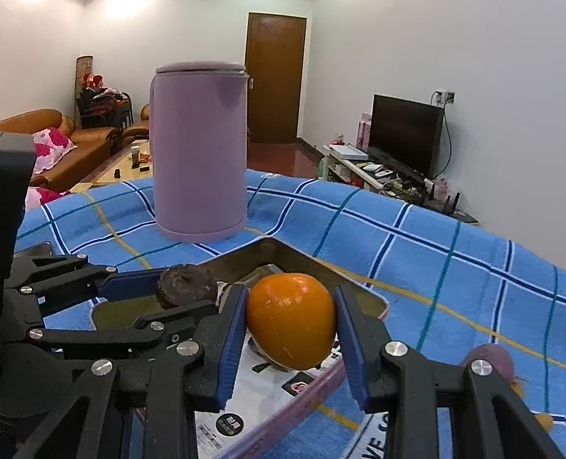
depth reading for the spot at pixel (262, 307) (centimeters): 10.5
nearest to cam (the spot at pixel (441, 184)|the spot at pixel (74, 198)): spot at pixel (74, 198)
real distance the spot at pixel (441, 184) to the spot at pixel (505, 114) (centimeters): 56.4
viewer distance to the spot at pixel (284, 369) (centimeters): 21.2
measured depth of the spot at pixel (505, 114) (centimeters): 106.2
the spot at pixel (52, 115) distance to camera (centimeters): 231.0
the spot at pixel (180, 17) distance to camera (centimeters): 320.5
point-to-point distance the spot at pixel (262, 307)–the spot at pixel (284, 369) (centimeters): 13.5
